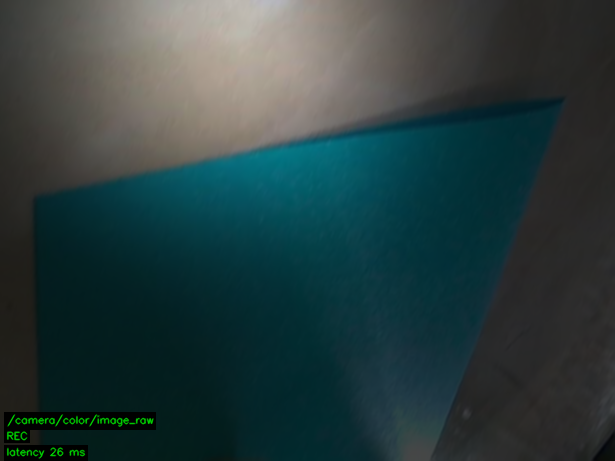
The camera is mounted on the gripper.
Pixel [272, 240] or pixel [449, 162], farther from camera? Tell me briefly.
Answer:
Given pixel [272, 240] and pixel [449, 162], the farther one from the lens is pixel [449, 162].
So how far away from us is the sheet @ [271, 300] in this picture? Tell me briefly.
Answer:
The sheet @ [271, 300] lies at roughly 8.1cm from the camera.
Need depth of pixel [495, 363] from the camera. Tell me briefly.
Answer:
Pixel [495, 363] is at a depth of 17.5cm.
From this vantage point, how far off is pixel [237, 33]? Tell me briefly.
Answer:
The distance between the lens and pixel [237, 33] is 6.1cm.
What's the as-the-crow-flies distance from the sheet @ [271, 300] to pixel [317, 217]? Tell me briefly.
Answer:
The real-world distance between the sheet @ [271, 300] and pixel [317, 217] is approximately 1.2cm.
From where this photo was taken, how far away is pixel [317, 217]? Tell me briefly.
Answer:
Pixel [317, 217] appears at a camera distance of 8.1cm.
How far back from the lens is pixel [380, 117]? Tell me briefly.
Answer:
The depth of pixel [380, 117] is 8.5cm.
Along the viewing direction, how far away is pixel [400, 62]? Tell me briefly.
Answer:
Looking through the camera, pixel [400, 62] is about 8.4cm away.
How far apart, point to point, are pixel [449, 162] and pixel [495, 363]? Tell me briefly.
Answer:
The segment joining pixel [449, 162] and pixel [495, 363] has a length of 9.2cm.
